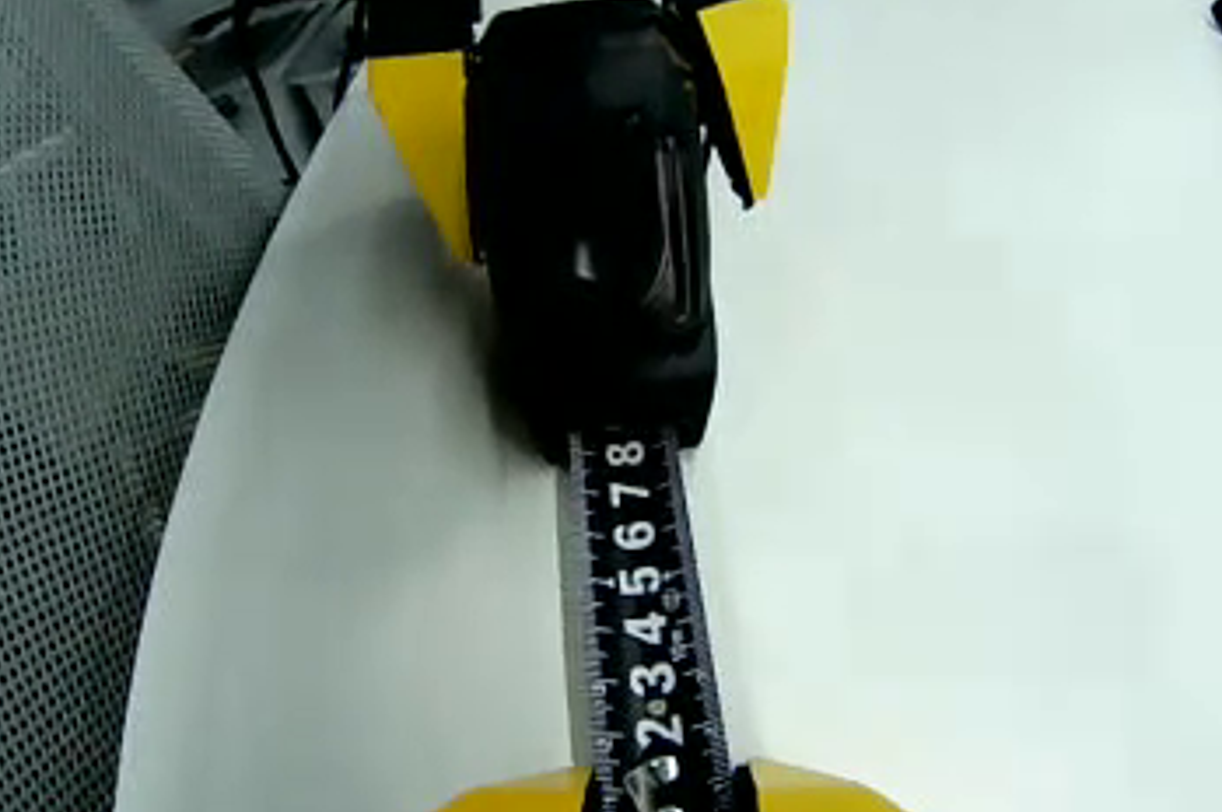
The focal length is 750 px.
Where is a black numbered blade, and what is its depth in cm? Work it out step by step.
Position in the image: (646, 656)
Edges: (585, 650), (706, 635)
Apparent size = √((706 − 585)² + (650 − 635)²) = 122 px
Physical size ≈ 2.2 cm
Depth = focal length × physical size ÷ apparent size = 750 × 2.2 ÷ 122 = 13.5 cm
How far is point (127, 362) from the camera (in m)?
0.19
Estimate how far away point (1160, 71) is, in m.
0.30
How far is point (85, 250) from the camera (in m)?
0.17
